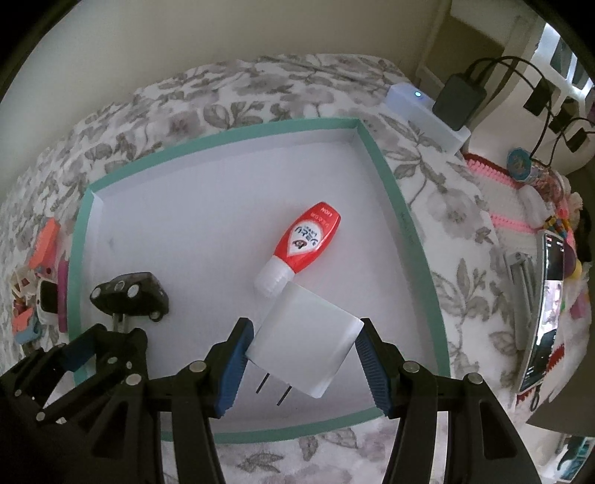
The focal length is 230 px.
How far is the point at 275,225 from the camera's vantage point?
17.7 centimetres

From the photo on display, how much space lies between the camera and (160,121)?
213mm

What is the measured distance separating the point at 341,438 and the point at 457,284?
16.1cm

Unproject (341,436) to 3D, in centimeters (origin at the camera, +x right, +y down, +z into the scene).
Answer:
(3.0, 13.0, 13.3)

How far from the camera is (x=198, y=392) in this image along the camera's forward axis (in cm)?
6.4

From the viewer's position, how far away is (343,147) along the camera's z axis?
203mm

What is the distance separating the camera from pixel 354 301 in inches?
6.38

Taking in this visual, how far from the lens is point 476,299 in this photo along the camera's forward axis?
16.7cm

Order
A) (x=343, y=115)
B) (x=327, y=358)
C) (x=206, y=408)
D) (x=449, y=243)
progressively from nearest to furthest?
(x=206, y=408)
(x=327, y=358)
(x=449, y=243)
(x=343, y=115)

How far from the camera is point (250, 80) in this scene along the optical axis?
0.811 feet

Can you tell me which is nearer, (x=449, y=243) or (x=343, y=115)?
(x=449, y=243)

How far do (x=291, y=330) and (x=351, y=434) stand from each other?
0.111 metres

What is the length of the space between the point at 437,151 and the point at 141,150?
0.364m

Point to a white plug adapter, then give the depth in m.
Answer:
(311, 344), 0.099 m

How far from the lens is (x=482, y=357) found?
0.150m

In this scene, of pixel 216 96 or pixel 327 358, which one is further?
pixel 216 96

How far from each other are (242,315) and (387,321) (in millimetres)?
106

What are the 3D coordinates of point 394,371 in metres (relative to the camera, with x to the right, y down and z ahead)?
(0.035, 0.041, 0.073)
